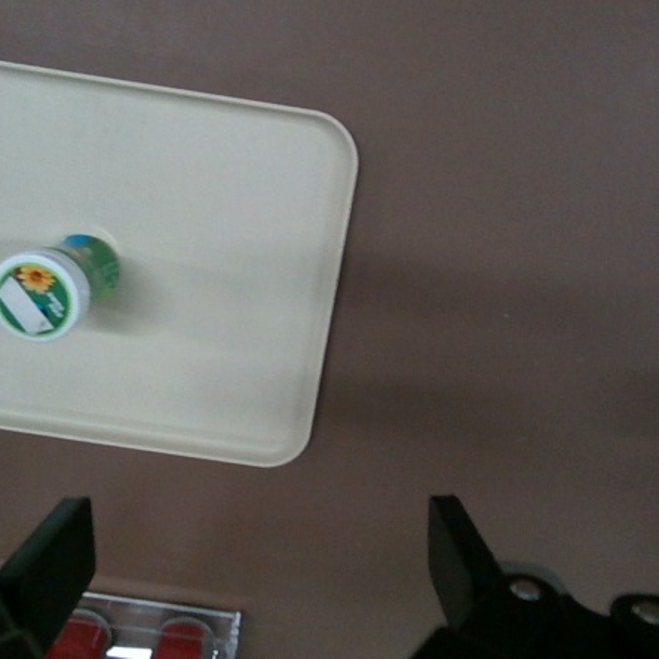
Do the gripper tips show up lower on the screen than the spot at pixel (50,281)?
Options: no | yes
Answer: yes
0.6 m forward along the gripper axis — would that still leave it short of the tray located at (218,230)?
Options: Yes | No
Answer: No
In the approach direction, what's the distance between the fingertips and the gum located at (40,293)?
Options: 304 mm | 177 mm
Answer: 177 mm
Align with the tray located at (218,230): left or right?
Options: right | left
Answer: left
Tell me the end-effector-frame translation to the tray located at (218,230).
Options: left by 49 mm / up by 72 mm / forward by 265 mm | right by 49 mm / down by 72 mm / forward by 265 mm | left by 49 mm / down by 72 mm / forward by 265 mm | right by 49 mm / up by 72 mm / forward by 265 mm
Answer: left by 49 mm / up by 72 mm / forward by 265 mm
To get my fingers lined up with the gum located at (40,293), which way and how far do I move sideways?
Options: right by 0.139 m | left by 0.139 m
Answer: left by 0.139 m
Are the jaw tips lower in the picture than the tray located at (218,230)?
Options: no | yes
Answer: yes
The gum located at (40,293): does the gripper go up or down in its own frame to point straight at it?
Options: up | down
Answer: up
